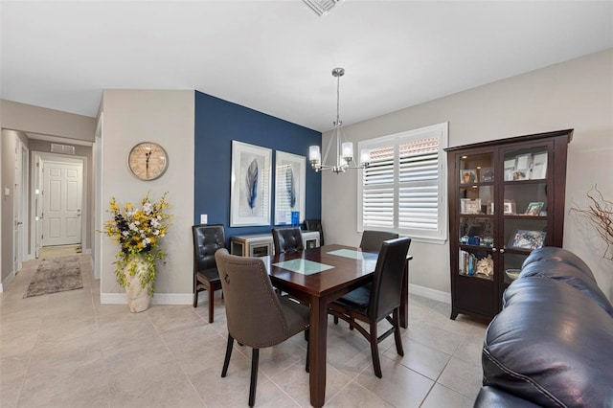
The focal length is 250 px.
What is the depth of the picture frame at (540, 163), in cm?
231.6
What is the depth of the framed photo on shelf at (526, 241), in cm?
241.8
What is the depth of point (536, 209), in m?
2.365
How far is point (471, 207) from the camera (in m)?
2.742
